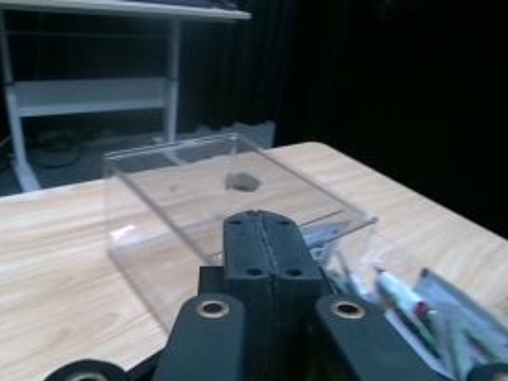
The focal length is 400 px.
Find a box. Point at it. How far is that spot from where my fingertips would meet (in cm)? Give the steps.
Where the fingertips would meet: at (250, 248), depth ≈ 11.4 cm
Box: at (181, 184), depth ≈ 42.7 cm
Forward = object depth - fingertip depth = 42.7 - 11.4 = 31.3 cm
Right of the fingertips ≈ -4.6 cm
Down from the fingertips ≈ -4.8 cm
Distance = √(forward² + right² + down²) = √(31.3² + (-4.6)² + (-4.8)²) = 32.0 cm
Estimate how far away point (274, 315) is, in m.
0.08
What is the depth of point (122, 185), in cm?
34.4
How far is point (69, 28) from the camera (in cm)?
176.5
